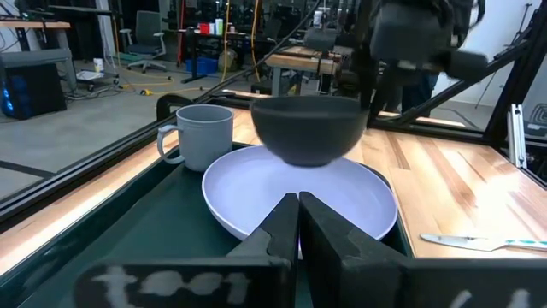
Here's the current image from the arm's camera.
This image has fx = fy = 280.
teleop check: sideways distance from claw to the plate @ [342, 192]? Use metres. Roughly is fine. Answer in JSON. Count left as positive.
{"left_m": -0.09}

